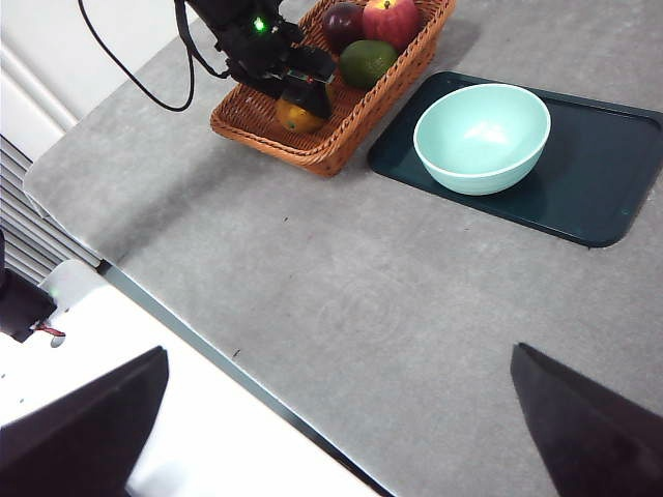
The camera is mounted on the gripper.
Input: If the gripper is at the image centre, which way, right or left, must it move in the image to reach the bowl at (481,135)?
Output: right
Input: Turning the image 90 degrees counterclockwise, in which half would the bowl at (481,135) land, top or bottom?
Output: top
